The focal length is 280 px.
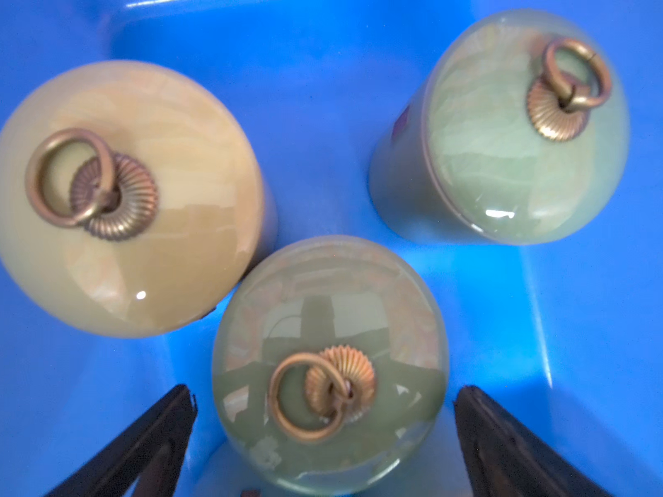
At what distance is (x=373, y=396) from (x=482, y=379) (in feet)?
0.481

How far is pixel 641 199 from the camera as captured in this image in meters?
0.133

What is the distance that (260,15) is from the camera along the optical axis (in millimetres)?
173

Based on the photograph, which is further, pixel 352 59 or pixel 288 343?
pixel 352 59

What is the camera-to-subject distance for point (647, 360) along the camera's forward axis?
141 millimetres

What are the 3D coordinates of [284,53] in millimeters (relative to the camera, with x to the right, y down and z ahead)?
(-30, -116, 175)

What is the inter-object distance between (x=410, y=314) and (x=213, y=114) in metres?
0.088

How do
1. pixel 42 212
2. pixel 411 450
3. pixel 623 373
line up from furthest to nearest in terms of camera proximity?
pixel 623 373 > pixel 411 450 > pixel 42 212

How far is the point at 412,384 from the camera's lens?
8.9cm

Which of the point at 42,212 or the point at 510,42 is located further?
the point at 510,42

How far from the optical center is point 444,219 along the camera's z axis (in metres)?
0.114

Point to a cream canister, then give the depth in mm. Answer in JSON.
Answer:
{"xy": [121, 197], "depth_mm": 73}

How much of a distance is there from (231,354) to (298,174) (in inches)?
4.58

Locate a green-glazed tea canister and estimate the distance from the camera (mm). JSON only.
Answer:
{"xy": [328, 365], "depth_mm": 82}

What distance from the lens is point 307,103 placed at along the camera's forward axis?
6.95 inches

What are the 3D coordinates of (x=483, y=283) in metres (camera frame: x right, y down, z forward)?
(0.103, 0.022, 0.193)

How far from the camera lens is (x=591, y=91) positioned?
3.63 inches

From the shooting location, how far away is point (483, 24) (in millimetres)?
104

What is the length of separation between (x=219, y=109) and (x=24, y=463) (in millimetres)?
134
